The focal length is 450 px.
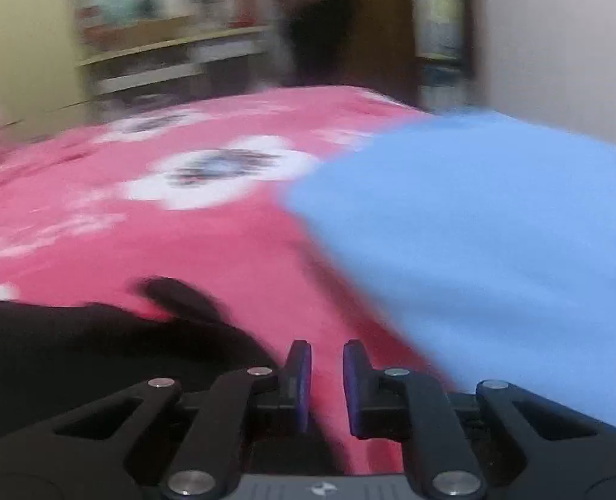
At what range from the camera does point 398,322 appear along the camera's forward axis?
0.168 metres

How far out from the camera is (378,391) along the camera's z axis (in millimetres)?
93

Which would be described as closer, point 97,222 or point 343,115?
point 97,222

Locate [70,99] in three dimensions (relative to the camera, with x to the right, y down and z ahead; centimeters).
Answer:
(-106.7, -67.2, 173.6)

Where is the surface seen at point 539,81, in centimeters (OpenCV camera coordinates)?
(79.8, -58.7, 133.1)

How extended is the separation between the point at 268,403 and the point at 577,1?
4.805ft

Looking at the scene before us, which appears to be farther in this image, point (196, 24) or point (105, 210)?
point (196, 24)

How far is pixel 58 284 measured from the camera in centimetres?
30.9

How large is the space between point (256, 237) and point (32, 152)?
2.216 feet

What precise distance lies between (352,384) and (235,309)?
17.8 cm

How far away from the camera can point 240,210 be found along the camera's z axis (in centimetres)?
38.7

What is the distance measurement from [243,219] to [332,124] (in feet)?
1.013

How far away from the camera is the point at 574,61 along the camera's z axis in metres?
1.129

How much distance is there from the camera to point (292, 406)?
8.7cm

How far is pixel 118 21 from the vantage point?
5.788 ft

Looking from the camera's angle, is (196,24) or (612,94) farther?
(196,24)

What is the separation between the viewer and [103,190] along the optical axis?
47.3 cm
